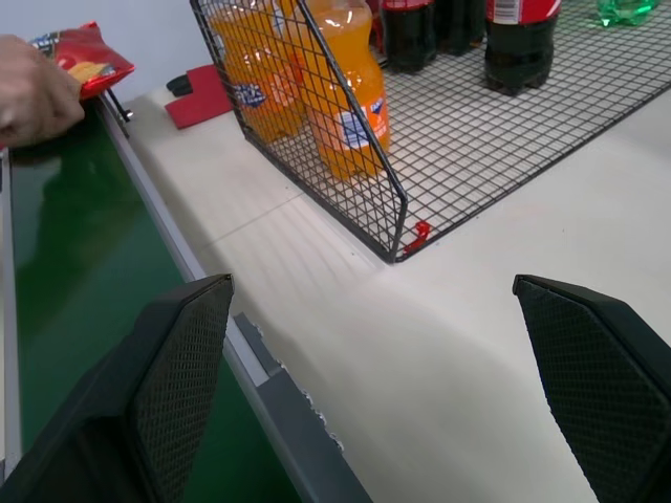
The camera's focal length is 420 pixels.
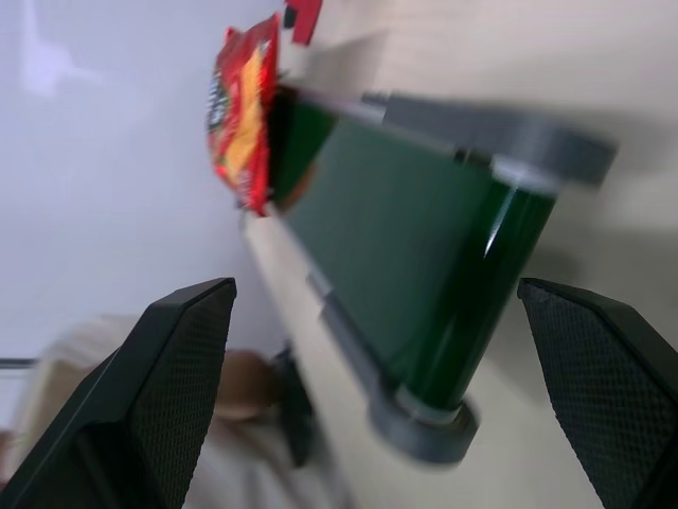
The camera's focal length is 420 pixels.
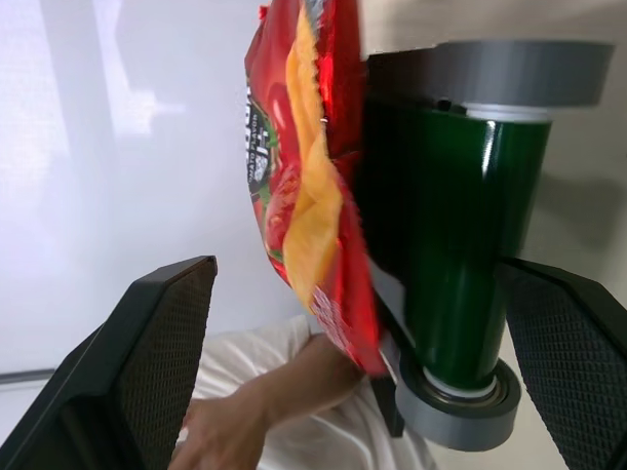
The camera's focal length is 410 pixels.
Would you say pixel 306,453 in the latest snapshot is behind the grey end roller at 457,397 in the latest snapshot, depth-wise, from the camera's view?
Yep
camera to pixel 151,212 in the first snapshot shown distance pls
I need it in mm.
245
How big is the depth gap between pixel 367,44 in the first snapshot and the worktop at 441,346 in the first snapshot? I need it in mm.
62
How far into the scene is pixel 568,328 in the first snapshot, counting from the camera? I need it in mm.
81
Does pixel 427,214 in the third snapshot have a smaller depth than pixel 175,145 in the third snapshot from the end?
Yep
